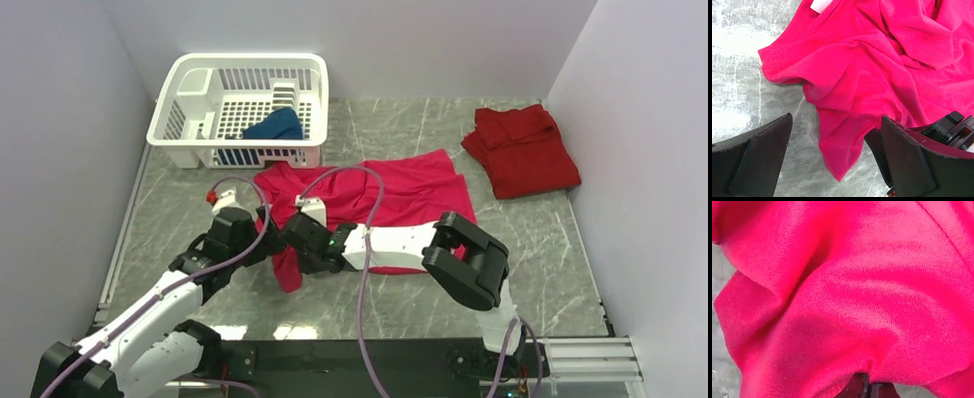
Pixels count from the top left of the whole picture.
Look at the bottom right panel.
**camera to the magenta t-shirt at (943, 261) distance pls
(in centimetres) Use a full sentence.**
The magenta t-shirt at (943, 261) lies at roughly 11.1cm from the camera.

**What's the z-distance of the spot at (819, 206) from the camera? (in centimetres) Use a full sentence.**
Along the camera's viewing axis, the spot at (819, 206) is 12.2cm out.

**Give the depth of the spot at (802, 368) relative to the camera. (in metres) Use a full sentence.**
The camera is separated from the spot at (802, 368) by 0.134m.

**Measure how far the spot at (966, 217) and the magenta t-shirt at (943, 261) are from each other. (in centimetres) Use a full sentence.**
The Euclidean distance from the spot at (966, 217) to the magenta t-shirt at (943, 261) measures 1.7cm.

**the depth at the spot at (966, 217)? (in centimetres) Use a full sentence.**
Measured from the camera, the spot at (966, 217) is 10.9cm away.

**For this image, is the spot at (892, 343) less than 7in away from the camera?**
Yes

